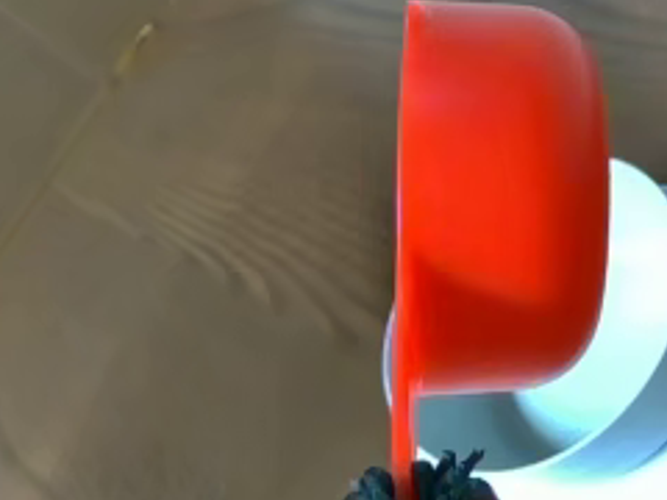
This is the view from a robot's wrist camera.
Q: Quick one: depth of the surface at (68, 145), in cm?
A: I'd estimate 101.3 cm.
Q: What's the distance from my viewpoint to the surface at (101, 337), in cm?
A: Looks like 71.2 cm.
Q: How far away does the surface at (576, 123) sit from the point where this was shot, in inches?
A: Somewhere near 4.0 in.
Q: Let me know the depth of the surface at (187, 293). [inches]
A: It's roughly 25.7 in from the lens.
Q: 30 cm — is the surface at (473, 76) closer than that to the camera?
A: Yes
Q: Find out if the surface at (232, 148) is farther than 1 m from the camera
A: No
